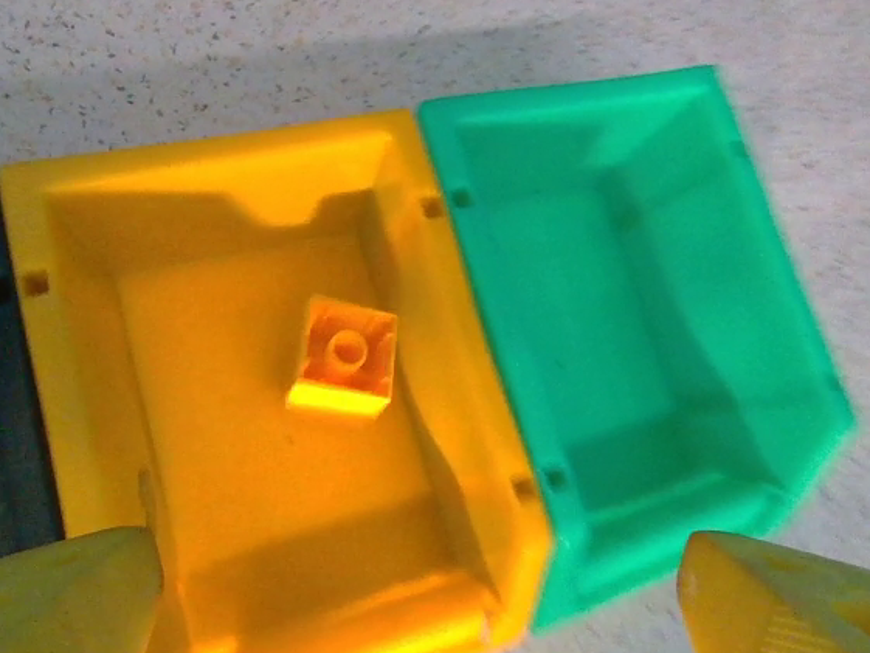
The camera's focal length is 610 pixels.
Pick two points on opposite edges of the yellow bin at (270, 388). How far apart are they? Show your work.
True size ≈ 12.0 cm
Edges: (53, 460), (494, 371)
Apparent size = √((494 − 53)² + (460 − 371)²) = 450 px
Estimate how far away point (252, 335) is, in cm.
24.0
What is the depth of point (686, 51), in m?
0.323
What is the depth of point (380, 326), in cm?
20.9
